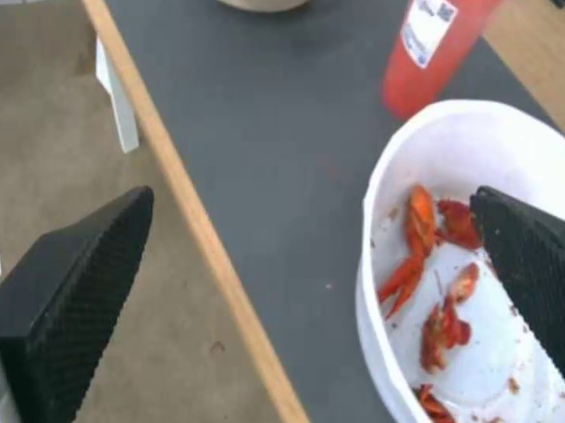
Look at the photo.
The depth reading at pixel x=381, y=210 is 0.341 metres.
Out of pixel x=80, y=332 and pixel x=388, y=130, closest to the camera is pixel x=80, y=332.
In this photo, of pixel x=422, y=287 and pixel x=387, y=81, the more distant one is pixel x=387, y=81.
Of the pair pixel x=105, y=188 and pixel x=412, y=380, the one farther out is pixel x=105, y=188.
